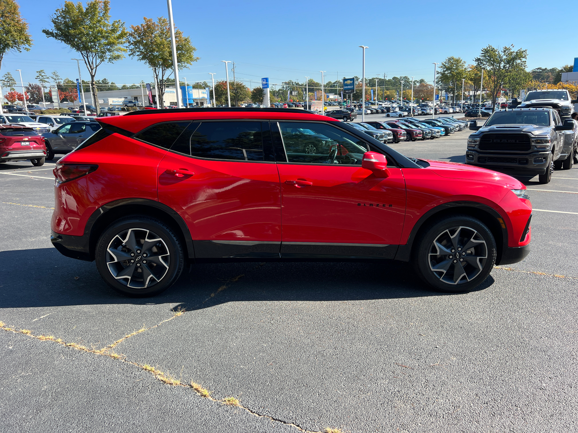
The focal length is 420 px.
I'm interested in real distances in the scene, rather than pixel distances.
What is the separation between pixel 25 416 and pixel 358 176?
297 cm

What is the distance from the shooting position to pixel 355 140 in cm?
394

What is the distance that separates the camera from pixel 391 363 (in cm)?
291

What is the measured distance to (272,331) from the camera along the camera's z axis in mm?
3379

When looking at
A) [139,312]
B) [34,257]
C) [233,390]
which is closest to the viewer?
[233,390]

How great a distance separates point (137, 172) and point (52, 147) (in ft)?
56.3

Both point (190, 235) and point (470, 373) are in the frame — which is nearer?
point (470, 373)

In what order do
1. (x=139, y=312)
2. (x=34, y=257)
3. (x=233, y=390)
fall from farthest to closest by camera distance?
1. (x=34, y=257)
2. (x=139, y=312)
3. (x=233, y=390)

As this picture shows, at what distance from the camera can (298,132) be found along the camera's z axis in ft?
12.9

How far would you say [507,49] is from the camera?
206 feet

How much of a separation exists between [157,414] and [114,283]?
1.83m

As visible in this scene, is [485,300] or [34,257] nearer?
[485,300]

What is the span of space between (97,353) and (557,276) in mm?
4579

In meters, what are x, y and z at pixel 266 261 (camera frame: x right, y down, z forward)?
(-0.21, 0.43, 3.98)

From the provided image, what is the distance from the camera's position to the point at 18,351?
311 cm

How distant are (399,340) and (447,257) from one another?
1.16m

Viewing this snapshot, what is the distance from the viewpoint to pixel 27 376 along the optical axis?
9.19 ft

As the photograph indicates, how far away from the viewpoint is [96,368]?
2.87 m

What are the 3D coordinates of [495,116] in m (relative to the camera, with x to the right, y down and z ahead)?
(6.20, -3.02, 12.54)

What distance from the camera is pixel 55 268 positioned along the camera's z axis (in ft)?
16.0

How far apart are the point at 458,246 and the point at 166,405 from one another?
2.90 m

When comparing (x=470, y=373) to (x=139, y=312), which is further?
(x=139, y=312)

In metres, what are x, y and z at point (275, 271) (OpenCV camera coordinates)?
(-0.15, 0.63, 4.76)
